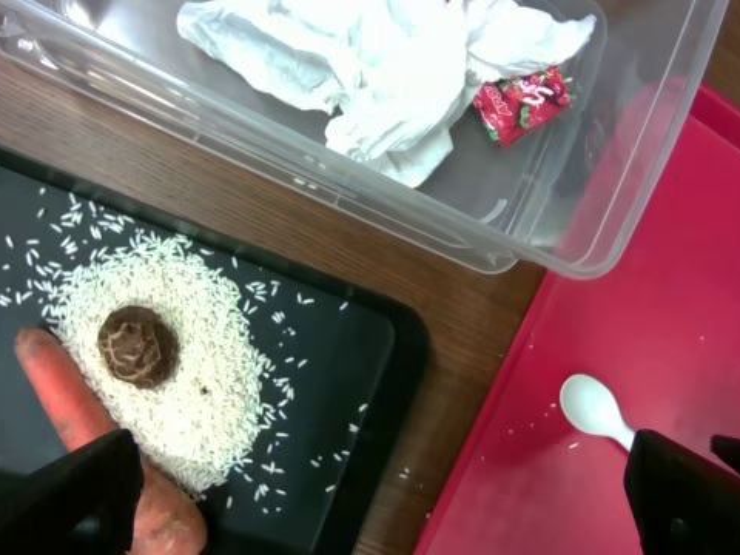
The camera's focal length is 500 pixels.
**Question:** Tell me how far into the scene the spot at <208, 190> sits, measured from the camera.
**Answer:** 0.284 m

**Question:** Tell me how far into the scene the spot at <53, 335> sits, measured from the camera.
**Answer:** 0.270 m

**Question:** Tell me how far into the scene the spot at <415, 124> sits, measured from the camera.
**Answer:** 0.258 m

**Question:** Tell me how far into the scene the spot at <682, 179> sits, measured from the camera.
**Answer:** 0.337 m

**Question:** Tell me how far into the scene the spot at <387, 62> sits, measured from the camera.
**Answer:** 0.268 m

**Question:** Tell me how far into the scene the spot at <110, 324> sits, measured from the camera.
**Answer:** 0.255 m

